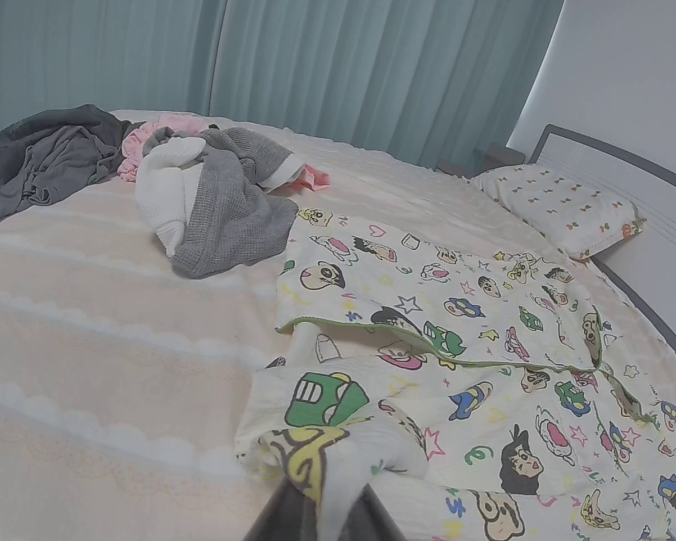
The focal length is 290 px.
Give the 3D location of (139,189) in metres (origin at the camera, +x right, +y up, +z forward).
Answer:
(-0.186, 0.081, 0.240)

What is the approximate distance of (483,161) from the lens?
1.56 meters

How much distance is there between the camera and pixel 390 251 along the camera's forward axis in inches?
14.53

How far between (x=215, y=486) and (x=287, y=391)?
6.3 centimetres

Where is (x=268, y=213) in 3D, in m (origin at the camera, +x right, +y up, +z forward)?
(-0.078, 0.065, 0.325)

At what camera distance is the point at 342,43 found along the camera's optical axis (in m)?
1.25

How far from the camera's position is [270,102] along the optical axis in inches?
53.56

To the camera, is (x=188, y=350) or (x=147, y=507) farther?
(x=188, y=350)

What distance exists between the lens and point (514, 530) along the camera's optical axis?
9.1 centimetres

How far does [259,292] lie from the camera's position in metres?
0.25

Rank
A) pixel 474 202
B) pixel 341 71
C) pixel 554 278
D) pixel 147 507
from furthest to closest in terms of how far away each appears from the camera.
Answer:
pixel 341 71
pixel 474 202
pixel 554 278
pixel 147 507

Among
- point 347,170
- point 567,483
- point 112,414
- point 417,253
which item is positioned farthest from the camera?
point 347,170

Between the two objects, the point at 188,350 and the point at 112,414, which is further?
the point at 188,350

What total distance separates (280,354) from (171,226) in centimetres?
15.4

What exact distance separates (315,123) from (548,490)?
161.4 centimetres

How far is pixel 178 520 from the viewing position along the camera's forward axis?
93 mm

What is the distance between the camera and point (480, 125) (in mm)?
1567

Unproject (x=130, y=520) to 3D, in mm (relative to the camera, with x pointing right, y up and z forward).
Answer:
(-96, -112, 84)

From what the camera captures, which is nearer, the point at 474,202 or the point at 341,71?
the point at 474,202

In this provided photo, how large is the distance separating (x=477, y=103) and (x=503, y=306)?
1.64m

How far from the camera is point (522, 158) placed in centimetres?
132.9

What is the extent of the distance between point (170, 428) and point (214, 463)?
33mm

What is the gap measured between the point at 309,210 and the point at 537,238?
0.78 m
